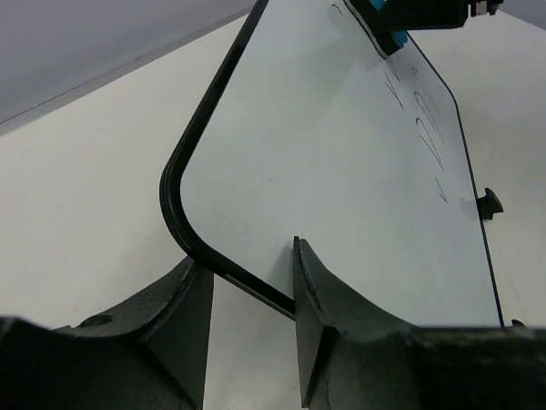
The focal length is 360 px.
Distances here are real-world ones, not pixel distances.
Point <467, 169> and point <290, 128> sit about 32 cm from each other.
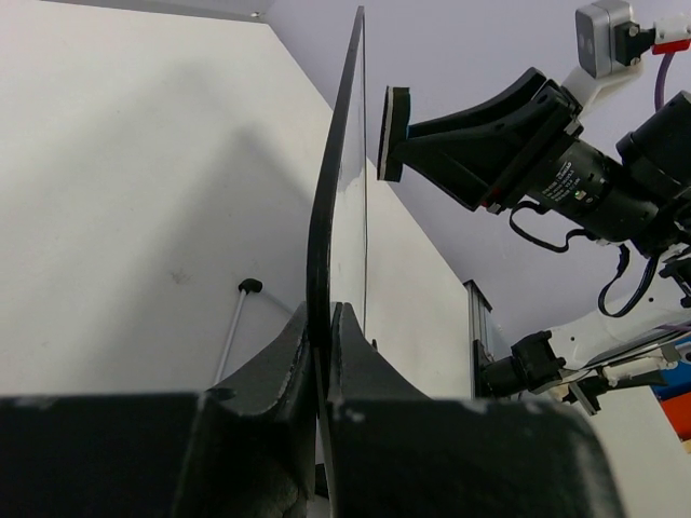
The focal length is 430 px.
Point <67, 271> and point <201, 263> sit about 11 cm from each other.
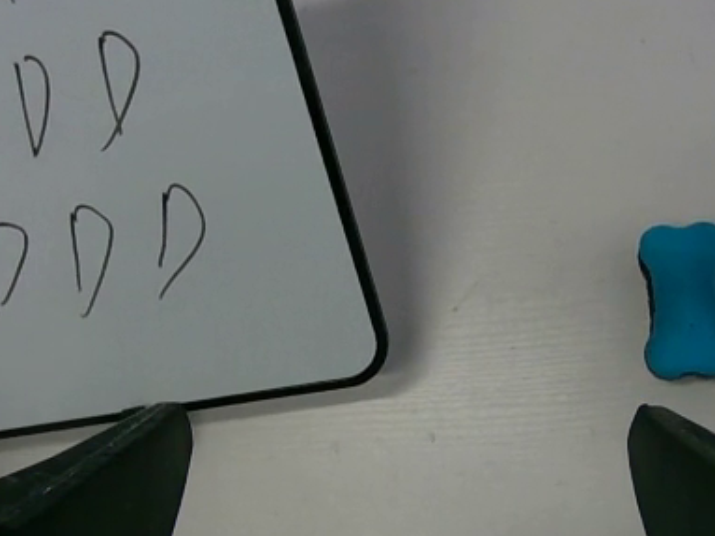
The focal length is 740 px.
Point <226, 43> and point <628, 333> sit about 23 cm from each other.
